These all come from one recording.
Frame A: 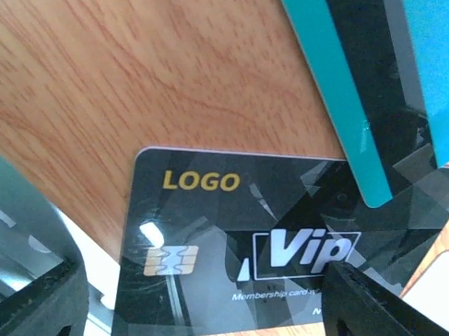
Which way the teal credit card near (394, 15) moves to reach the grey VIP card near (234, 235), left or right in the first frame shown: left.
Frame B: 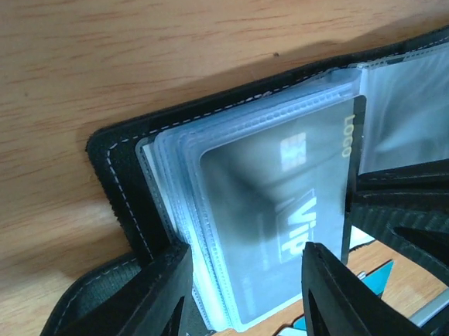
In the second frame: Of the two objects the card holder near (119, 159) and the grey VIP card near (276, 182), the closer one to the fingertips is the grey VIP card.
